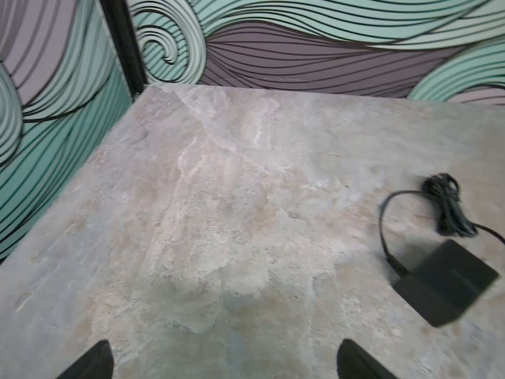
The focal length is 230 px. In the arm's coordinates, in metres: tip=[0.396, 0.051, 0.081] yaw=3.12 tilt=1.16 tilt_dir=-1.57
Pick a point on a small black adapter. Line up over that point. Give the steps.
Small black adapter: at (444, 282)
Going straight down, the gripper lands at: (228, 378)
Gap right in the image: about 0.147 m
Gap up in the image: about 0.045 m
Image right, in the arm's axes = (cos(yaw), sin(yaw)) = (cos(3.12), sin(3.12)) = (-1.000, 0.022)
Image up, in the arm's axes = (-sin(yaw), cos(yaw)) = (-0.022, -1.000)
Move = gap right * image right + gap up * image up = 0.147 * (-1.000, 0.022) + 0.045 * (-0.022, -1.000) = (-0.148, -0.042) m
Goal = tip + move = (0.396, 0.051) + (-0.148, -0.042) = (0.248, 0.009) m
Length of the move = sqrt((-0.148)^2 + (-0.042)^2) = 0.154 m
Lined up already (within 0.02 m)? 0.154 >= 0.02, so no
